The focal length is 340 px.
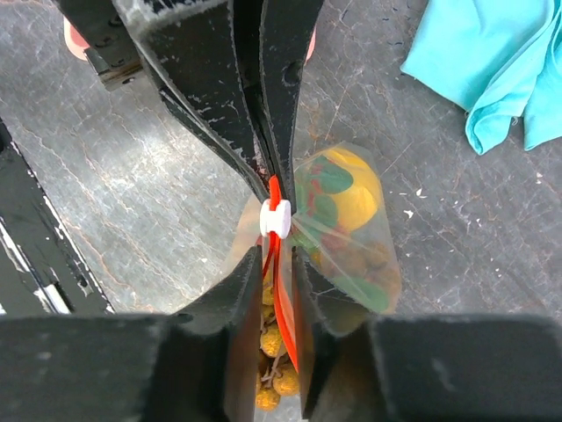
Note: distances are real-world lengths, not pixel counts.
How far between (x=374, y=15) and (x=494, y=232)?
0.27 meters

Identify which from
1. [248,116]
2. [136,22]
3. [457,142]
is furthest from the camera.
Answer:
[457,142]

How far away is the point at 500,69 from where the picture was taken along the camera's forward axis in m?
0.31

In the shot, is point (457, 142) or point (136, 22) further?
point (457, 142)

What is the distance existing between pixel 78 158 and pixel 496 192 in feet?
1.51

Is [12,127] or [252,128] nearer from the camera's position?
[252,128]

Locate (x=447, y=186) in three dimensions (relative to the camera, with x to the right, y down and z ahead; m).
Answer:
(0.180, -0.027, 0.369)

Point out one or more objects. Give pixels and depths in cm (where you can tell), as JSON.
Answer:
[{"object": "zipper", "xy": [283, 317]}, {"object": "slider", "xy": [275, 218], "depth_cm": 14.6}]

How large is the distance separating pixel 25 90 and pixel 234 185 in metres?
0.25

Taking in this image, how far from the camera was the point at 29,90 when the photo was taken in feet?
1.22

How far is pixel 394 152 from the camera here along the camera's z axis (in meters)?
0.37

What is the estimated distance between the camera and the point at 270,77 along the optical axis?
0.349ft

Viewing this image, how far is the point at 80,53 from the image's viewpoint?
0.932ft

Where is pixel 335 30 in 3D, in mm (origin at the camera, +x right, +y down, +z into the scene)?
(56, -189, 354)

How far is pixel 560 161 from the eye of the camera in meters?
0.36

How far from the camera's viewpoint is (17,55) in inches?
14.49

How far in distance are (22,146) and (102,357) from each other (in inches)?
17.70

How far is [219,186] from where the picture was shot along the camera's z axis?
377mm
